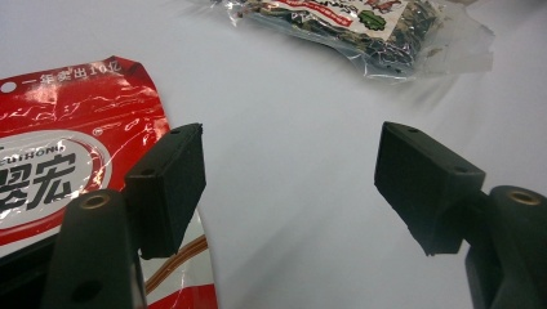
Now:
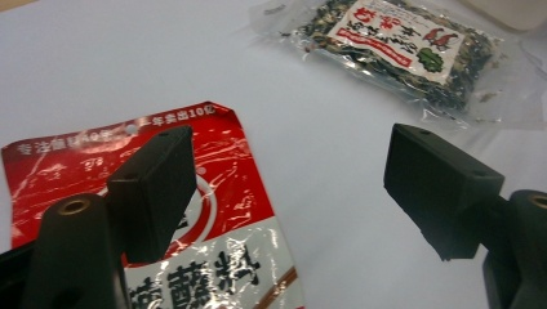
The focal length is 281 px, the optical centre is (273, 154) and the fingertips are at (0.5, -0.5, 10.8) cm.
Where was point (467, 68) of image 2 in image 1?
[412, 29]
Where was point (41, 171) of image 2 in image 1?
out of view
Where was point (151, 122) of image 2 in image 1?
[37, 80]
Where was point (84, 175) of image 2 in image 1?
out of view
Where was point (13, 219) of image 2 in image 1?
out of view
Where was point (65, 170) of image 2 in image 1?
out of view
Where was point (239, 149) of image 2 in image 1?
[149, 111]
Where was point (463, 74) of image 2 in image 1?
[408, 33]
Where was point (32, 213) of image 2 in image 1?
out of view
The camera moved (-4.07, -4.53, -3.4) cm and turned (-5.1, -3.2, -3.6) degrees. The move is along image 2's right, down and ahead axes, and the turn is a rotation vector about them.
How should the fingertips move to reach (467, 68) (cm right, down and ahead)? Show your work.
Same point in image 1: (412, 29)
Lens distortion: small
Corrected for the turn = (412, 29) rotated by (5.1, 3.2, 3.6) degrees = (448, 4)
Parallax in y = 4 - 68 = -64 px
Pixels from centre = 4 - 154 = -150 px
Depth = (focal length * move down - pixels from centre * move ahead) / parallax = (281 * (-4.53) - (-150) * (-3.4)) / (-64) = (-1272.93 - 510) / (-64) = -1782.93 / (-64) = 27.9 cm
Right of the camera ≈ 19.5 cm
Down from the camera ≈ -8.6 cm
Offset = (right, down, depth) - fingertips = (19.5, -8.6, 27.9) - (0.5, -0.5, 10.8) = (19.0, -8.1, 17.1) cm
If I closed now, would that point be between the fingertips? no
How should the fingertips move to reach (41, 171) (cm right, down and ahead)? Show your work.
Same point in image 1: out of view, so can't triangulate
Depth by eye ≈ 18.1 cm
Right of the camera ≈ -15.1 cm
Down from the camera ≈ 1.1 cm
Offset = (right, down, depth) - fingertips = (-15.1, 1.1, 18.1) - (0.5, -0.5, 10.8) = (-15.6, 1.6, 7.3) cm
If I closed now, would that point be between the fingertips? no
